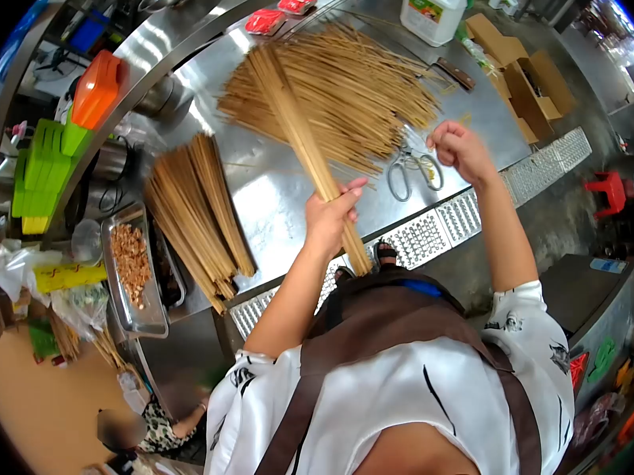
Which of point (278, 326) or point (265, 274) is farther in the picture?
point (265, 274)

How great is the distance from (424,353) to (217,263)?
0.475 metres

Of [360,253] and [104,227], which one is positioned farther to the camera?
[104,227]

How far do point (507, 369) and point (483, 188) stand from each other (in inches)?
10.74

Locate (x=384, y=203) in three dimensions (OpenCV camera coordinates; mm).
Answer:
(148, -76, 519)

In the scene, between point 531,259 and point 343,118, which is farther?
point 343,118

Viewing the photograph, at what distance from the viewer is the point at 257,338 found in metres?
0.340

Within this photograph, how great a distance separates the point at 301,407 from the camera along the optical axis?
0.186 metres

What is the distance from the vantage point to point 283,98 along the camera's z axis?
0.990 ft

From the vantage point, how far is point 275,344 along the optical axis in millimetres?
338

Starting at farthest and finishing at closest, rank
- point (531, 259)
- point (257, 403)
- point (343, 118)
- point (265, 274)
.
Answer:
point (265, 274) → point (343, 118) → point (531, 259) → point (257, 403)

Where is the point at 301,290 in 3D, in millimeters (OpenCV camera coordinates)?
(-23, 75, 345)

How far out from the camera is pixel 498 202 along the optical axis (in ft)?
0.982

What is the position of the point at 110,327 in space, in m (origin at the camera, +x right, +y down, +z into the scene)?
(-0.880, 0.377, 0.704)

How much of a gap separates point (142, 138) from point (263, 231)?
61.8cm

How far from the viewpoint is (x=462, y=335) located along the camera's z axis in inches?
7.32

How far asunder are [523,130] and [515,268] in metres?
1.088

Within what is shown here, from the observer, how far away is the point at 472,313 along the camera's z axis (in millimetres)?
1211

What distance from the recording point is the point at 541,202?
3.924ft

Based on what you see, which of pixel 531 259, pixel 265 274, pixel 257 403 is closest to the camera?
pixel 257 403

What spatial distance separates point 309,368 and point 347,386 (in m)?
0.042

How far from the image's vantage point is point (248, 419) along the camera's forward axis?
0.174m

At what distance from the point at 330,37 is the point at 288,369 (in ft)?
2.436
